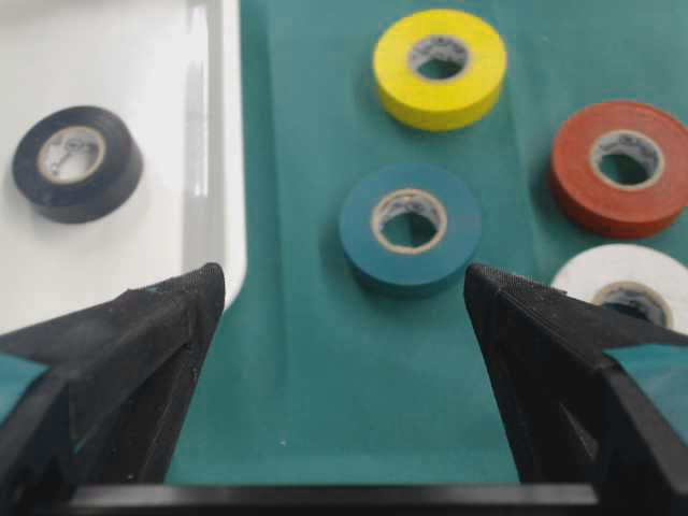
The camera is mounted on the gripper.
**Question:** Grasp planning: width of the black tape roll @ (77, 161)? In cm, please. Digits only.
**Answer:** 6.5

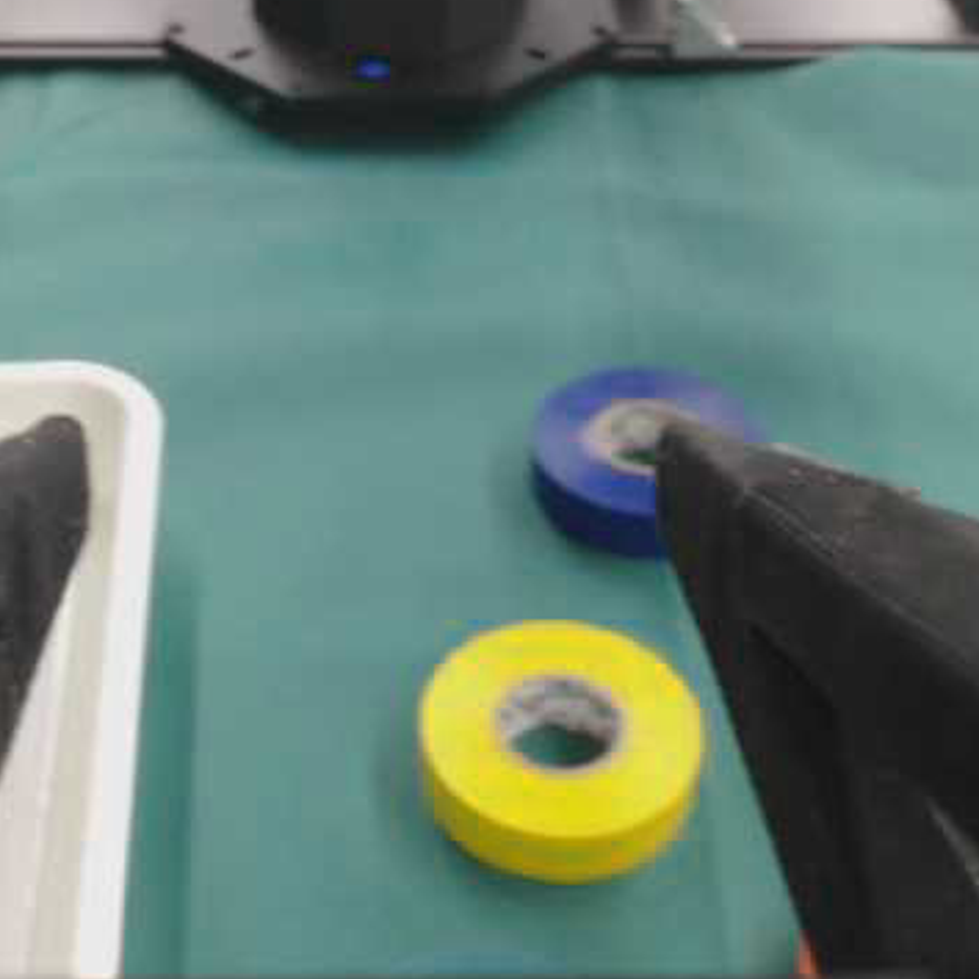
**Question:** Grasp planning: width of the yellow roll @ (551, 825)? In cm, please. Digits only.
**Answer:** 7.4

